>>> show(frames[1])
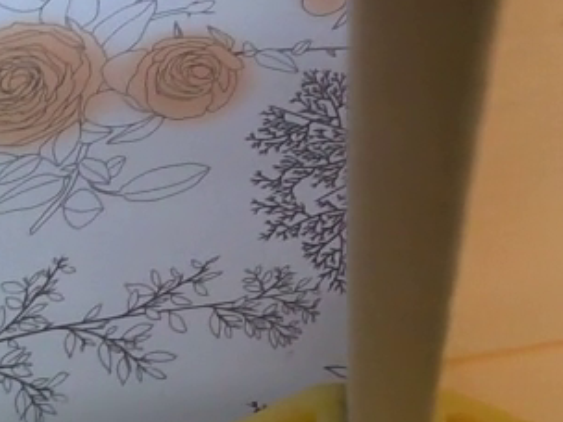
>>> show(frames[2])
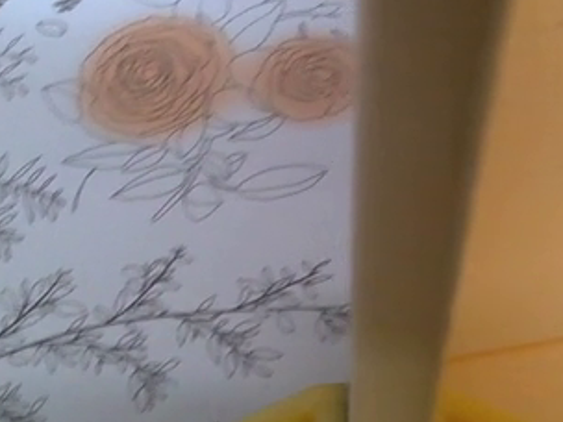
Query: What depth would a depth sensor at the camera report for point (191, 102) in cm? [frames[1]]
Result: Roughly 18.0 cm.
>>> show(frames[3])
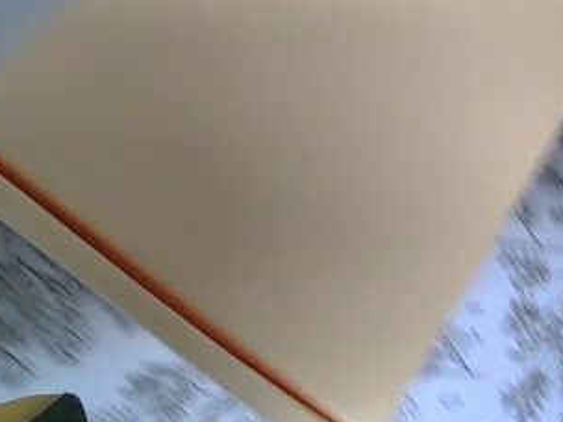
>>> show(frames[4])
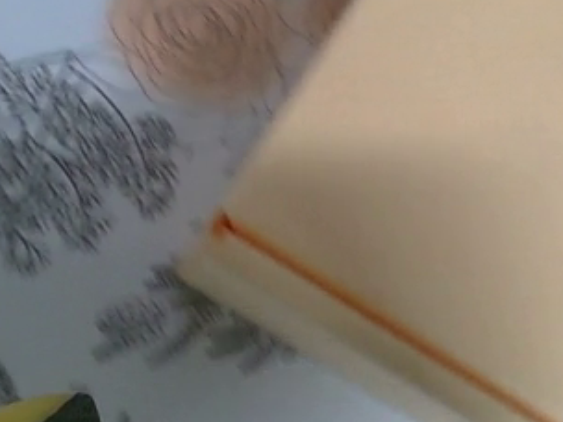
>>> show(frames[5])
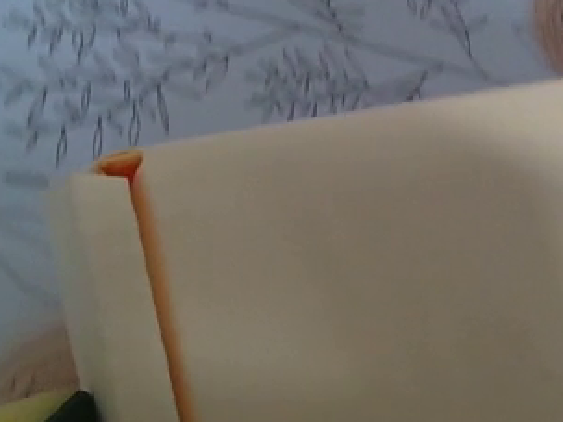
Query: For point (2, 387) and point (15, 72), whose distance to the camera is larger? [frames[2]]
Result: Point (15, 72).
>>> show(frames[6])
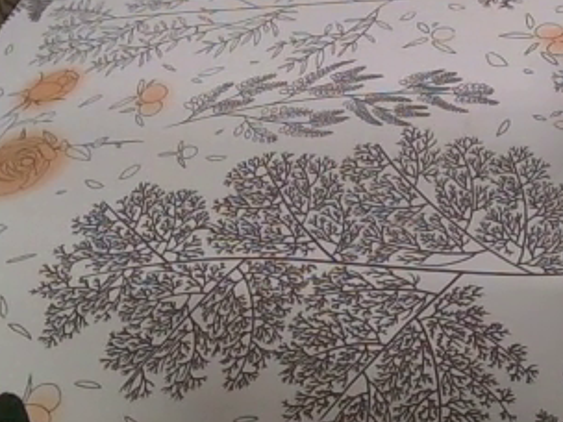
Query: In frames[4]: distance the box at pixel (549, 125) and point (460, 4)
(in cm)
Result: Roughly 3.0 cm.
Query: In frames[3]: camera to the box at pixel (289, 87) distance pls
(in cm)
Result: Roughly 15.3 cm.
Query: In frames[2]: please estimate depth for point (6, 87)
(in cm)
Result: Roughly 19.8 cm.
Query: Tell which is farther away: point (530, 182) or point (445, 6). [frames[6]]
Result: Point (445, 6).
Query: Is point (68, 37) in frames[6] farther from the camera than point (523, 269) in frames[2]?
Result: Yes.
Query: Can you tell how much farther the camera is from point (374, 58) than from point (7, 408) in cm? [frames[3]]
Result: Roughly 6.9 cm.
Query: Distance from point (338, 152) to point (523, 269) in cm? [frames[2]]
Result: Roughly 7.0 cm.
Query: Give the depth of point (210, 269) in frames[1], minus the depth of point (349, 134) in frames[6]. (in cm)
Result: -7.2 cm.
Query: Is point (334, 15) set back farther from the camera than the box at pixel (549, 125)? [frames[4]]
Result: Yes.
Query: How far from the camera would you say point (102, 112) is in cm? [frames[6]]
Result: Roughly 27.0 cm.
